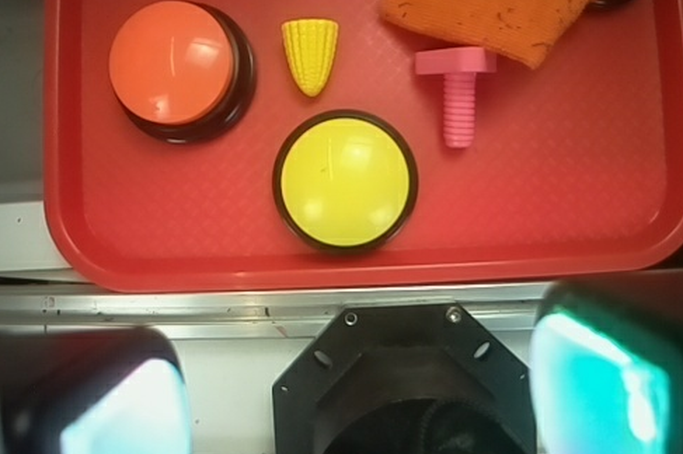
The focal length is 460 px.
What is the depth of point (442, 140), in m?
0.29
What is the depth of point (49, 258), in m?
0.28
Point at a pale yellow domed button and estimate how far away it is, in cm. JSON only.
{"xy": [347, 180], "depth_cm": 25.3}
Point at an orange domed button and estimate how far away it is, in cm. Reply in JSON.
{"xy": [177, 66], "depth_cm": 25.7}
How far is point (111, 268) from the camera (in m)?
0.27
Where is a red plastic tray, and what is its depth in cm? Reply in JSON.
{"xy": [598, 209], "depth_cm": 29.2}
